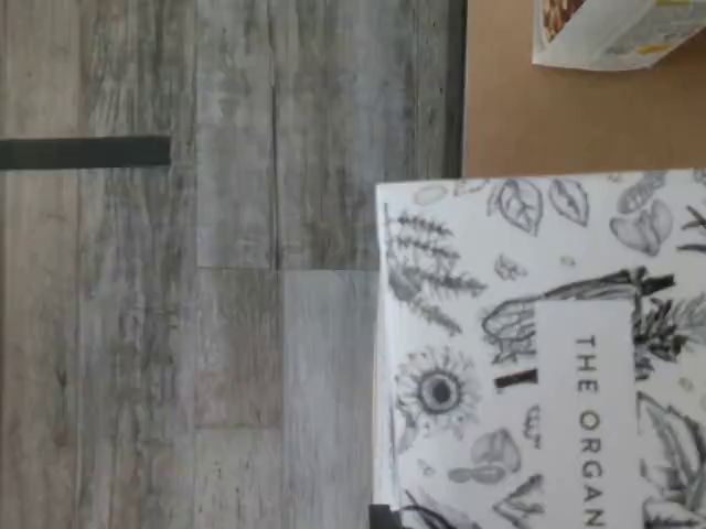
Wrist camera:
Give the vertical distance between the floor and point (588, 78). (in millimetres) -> Approx. 76 millimetres
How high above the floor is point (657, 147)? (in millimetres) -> Approx. 76 millimetres
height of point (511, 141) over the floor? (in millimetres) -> Approx. 75 millimetres
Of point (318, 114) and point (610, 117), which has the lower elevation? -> Point (318, 114)
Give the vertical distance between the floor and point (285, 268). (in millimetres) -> Approx. 0 millimetres
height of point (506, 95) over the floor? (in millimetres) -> Approx. 75 millimetres
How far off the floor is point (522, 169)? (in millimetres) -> Approx. 75 millimetres
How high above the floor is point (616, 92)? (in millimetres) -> Approx. 76 millimetres
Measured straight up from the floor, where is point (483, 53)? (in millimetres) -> Approx. 74 millimetres
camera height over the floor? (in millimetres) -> Approx. 405 millimetres
